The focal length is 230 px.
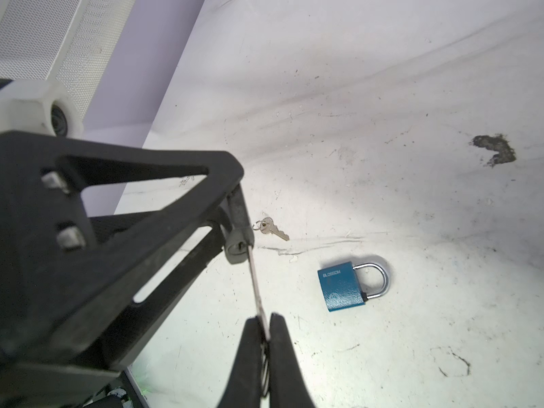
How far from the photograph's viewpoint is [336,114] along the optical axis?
277 millimetres

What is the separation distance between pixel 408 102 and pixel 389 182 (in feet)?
0.269

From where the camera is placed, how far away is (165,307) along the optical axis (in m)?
0.097

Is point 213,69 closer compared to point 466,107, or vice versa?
point 466,107

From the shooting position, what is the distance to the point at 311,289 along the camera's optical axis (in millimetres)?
250

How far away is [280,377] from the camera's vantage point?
0.212 ft

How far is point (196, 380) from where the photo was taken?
0.294 metres

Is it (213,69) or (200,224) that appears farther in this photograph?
(213,69)

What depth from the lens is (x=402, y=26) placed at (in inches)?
10.25

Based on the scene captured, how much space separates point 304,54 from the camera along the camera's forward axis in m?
0.317

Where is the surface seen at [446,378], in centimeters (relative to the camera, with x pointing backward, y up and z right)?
(-18.9, -12.8, 13.6)

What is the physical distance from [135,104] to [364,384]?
22.48 inches

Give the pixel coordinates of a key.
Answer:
(255,282)

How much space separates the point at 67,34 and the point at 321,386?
0.449 m

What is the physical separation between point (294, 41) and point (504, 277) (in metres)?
0.343

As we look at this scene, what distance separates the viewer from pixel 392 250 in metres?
0.223

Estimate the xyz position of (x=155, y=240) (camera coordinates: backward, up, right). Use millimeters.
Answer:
(-66, -10, -34)

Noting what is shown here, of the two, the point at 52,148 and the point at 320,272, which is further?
the point at 320,272
